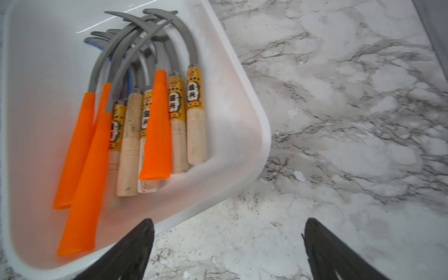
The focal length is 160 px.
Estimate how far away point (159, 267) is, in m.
0.182
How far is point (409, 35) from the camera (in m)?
0.240
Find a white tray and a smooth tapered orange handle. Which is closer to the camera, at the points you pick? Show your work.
White tray: pixel (49, 60), depth ≈ 23.2 cm
Smooth tapered orange handle: pixel (83, 133), depth ≈ 19.3 cm
Depths: 19.3 < 23.2
Closer to the camera: smooth tapered orange handle
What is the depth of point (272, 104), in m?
0.226
